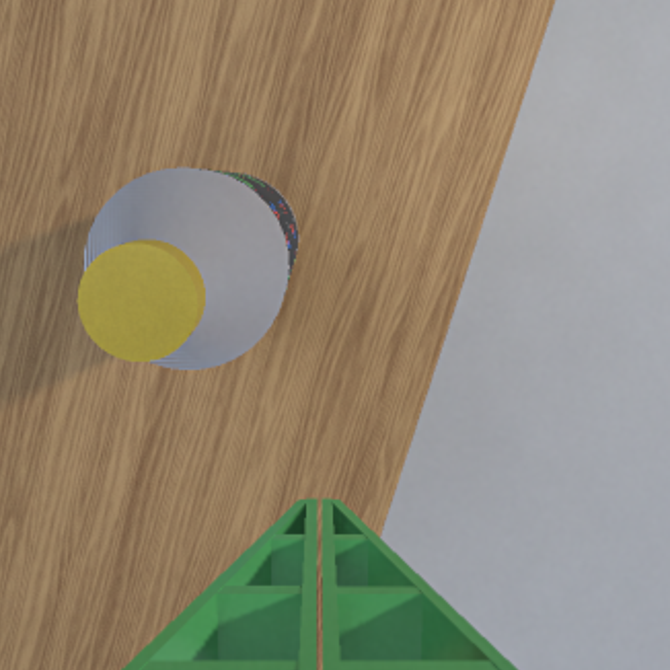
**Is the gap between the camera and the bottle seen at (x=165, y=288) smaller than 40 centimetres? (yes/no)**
Yes

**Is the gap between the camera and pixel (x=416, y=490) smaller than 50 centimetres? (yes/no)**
No

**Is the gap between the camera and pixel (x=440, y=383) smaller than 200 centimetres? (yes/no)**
Yes

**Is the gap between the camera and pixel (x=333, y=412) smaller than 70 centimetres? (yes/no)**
Yes

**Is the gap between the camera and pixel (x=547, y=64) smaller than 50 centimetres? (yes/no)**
No

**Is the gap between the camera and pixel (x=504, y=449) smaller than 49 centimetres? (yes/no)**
No

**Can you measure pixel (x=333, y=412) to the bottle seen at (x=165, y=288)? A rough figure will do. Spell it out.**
Twenty-five centimetres

